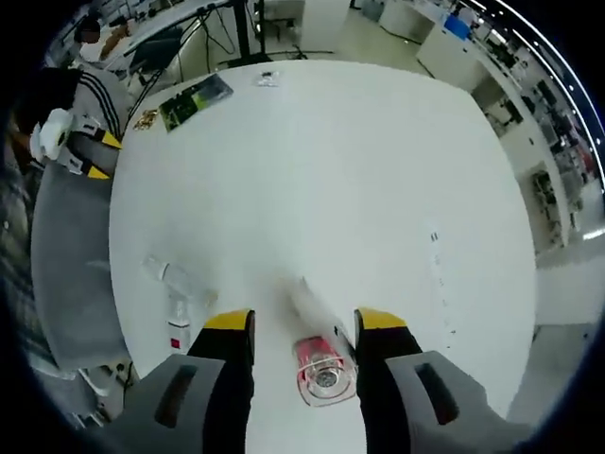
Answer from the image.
distance camera to pixel [403, 335] - 7.3 centimeters
pixel [332, 269] camera range - 27.2 centimeters
pixel [141, 303] depth - 22.6 centimeters
sensor-to-pixel [406, 213] distance - 30.3 centimeters
pixel [190, 120] observed depth - 30.6 centimeters
point-to-point distance pixel [141, 303]–pixel [170, 346] - 8.5 centimeters
